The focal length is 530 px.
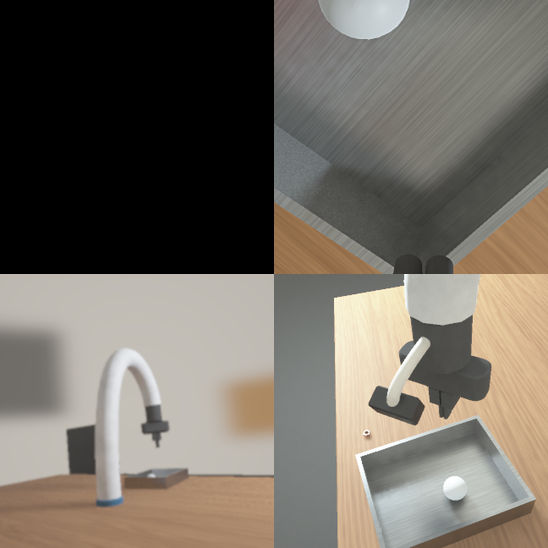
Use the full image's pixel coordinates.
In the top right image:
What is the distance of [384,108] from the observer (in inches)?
11.00

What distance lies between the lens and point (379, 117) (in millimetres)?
282

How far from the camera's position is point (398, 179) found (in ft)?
0.986

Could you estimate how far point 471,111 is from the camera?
276 mm

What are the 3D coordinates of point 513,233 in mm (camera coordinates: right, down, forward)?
(61, 58, 316)

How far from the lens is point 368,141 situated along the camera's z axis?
0.951 ft

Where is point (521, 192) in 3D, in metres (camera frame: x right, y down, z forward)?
(0.051, 0.026, 0.246)

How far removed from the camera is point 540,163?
246 mm

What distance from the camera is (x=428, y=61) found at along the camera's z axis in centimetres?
26.4

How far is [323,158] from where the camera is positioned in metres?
0.297
